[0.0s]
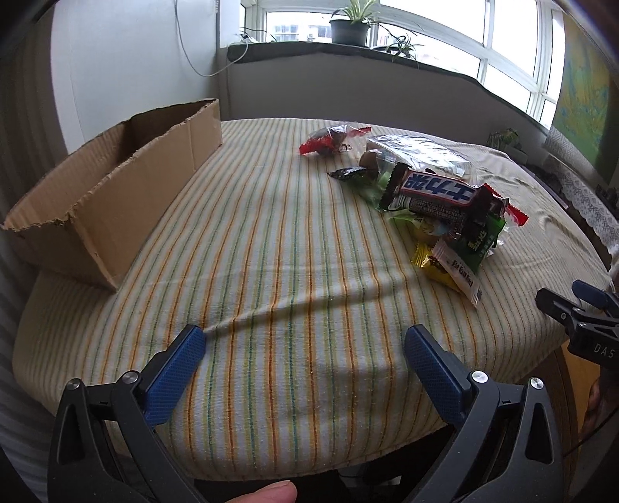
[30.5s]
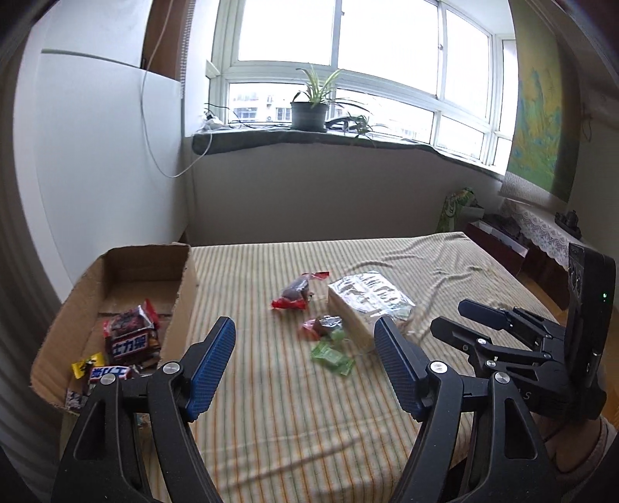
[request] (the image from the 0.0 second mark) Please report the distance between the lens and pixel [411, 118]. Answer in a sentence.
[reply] The range from the camera to pixel [411, 118] is 69.2 cm.
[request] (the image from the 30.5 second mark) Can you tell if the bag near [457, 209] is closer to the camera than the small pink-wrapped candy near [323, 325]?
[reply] No.
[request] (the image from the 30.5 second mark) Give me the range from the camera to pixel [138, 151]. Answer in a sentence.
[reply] The camera is separated from pixel [138, 151] by 38.3 cm.
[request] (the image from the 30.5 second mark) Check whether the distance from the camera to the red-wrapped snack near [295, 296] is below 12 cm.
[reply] No.
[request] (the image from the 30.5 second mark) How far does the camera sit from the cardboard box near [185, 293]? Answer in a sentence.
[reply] The camera's distance to the cardboard box near [185, 293] comes out to 25.3 cm.
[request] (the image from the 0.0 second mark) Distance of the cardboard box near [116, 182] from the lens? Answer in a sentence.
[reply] Relative to the camera, the cardboard box near [116, 182] sits at a depth of 9.6 cm.
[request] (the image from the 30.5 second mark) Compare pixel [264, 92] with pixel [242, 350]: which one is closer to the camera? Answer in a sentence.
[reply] Looking at pixel [264, 92] and pixel [242, 350], the camera sits closer to pixel [242, 350].
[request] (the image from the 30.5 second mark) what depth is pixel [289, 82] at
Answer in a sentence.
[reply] Judging by eye, pixel [289, 82] is 118.8 cm from the camera.
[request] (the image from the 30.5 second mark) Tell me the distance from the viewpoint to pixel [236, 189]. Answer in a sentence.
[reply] The depth of pixel [236, 189] is 77.4 cm.
